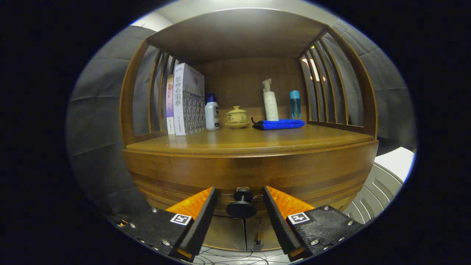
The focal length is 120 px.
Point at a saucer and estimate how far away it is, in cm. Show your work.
Location: (238, 126)
Endpoints: (227, 126), (248, 124)
Size in the image = √((248 − 227)² + (126 − 124)²) = 21 px
Physical size ≈ 6.9 cm
Distance = focal length × physical size / size in the image = 120 × 6.9 / 21 = 39.4 cm
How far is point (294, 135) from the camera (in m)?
0.214
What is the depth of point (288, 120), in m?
0.329
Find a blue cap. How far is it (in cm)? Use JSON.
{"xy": [211, 98], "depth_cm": 36.2}
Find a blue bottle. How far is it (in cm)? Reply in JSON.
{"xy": [295, 105], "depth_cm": 37.4}
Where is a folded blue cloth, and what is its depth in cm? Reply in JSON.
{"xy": [279, 124], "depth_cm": 31.7}
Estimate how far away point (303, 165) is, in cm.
13.9
